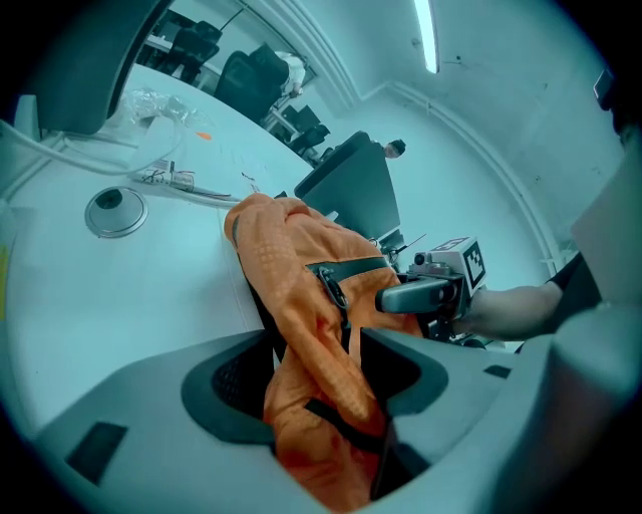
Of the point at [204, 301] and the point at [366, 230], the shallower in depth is the point at [204, 301].
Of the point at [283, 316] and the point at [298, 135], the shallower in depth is the point at [283, 316].
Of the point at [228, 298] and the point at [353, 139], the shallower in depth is the point at [228, 298].
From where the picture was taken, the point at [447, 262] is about 17.2 cm away.
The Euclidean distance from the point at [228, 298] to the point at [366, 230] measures 71.8 cm.
